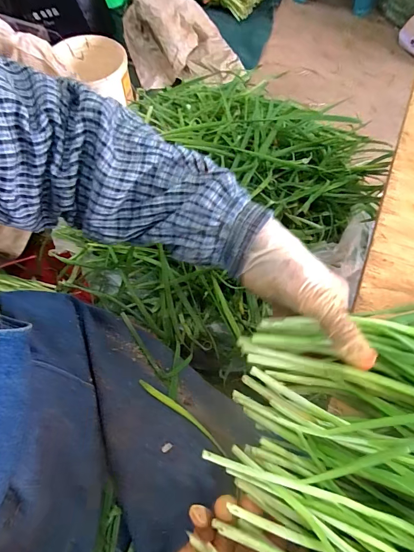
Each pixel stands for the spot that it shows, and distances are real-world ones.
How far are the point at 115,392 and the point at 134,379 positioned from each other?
0.089ft

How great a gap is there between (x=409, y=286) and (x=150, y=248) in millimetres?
349

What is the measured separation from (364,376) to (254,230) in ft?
0.44

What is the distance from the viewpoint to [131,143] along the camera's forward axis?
259 mm

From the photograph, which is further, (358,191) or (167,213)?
(358,191)

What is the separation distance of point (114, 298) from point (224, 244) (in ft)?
1.07

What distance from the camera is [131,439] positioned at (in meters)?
0.32

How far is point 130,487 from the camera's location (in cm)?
30.3

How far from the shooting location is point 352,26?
1218mm

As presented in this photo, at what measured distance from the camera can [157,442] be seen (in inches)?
12.55

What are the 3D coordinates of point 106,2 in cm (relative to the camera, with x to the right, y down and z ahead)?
(-32.1, -89.0, 116.6)

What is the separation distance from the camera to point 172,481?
0.30m

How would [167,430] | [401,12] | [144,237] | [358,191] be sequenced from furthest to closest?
[401,12], [358,191], [167,430], [144,237]

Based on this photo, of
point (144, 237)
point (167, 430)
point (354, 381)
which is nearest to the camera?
point (354, 381)

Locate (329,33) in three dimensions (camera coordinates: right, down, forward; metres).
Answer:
(0.432, -0.841, 1.165)

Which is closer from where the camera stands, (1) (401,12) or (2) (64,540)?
(2) (64,540)

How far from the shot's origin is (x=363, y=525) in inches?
7.23

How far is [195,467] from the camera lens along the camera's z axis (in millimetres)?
307

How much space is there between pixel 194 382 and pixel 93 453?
0.12m

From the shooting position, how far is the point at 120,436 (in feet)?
1.03

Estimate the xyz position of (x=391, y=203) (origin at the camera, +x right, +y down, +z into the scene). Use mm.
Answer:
(193, -75, 336)

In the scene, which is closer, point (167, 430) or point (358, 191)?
point (167, 430)

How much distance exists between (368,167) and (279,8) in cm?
106.5
